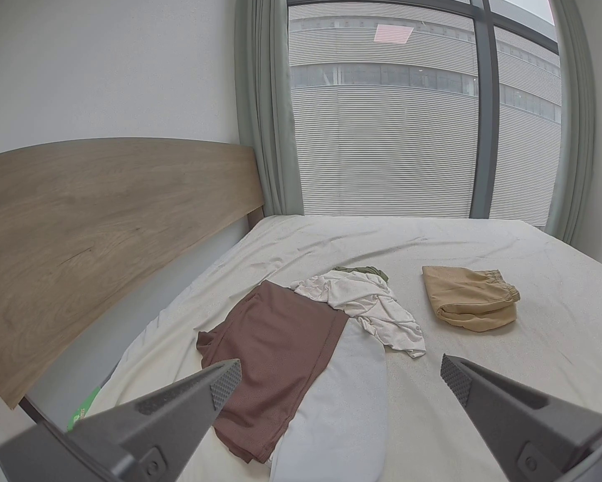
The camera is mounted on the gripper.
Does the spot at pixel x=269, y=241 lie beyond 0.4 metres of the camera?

Yes.

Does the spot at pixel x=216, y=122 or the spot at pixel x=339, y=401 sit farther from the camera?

spot at pixel x=216, y=122

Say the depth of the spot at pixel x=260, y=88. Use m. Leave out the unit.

1.171

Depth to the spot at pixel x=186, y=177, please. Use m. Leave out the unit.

0.753

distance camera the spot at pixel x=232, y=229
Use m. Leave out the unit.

1.139

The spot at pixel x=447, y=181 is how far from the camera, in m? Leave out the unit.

1.300

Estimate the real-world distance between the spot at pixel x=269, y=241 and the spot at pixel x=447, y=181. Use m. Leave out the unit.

1.306

